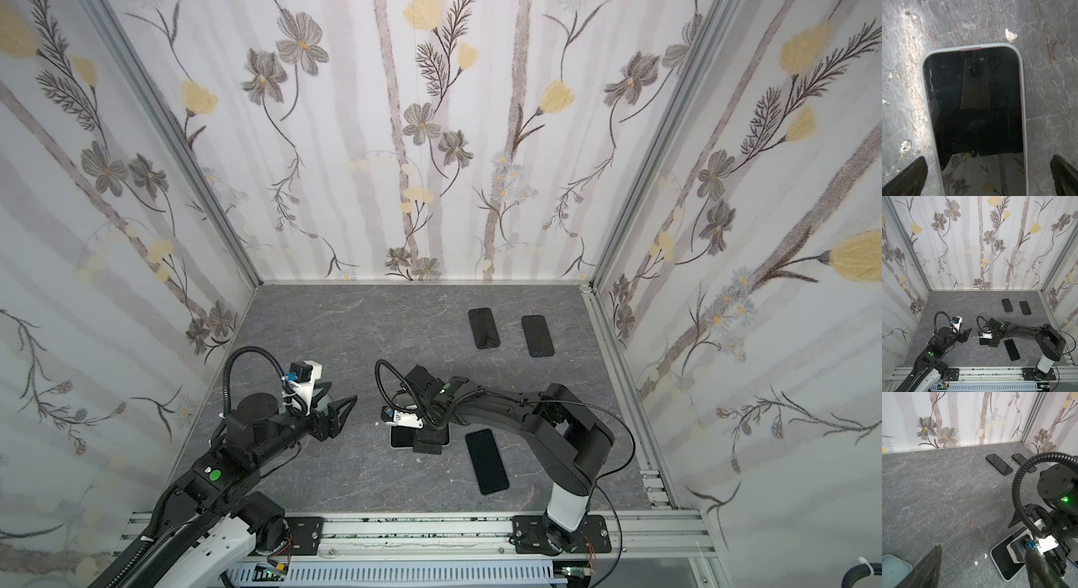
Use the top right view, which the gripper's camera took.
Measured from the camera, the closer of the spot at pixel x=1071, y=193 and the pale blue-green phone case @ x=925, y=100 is the spot at pixel x=1071, y=193.
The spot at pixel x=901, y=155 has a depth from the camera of 11.4 cm.
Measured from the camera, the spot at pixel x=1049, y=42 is 10.3 cm away.
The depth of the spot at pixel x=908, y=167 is 8.4 cm.
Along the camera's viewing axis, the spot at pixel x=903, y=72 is 10.2 cm out.
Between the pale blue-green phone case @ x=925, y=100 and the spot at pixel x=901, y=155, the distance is 5.0 cm.
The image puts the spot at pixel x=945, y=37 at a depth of 9.8 cm.
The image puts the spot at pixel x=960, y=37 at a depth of 9.9 cm.
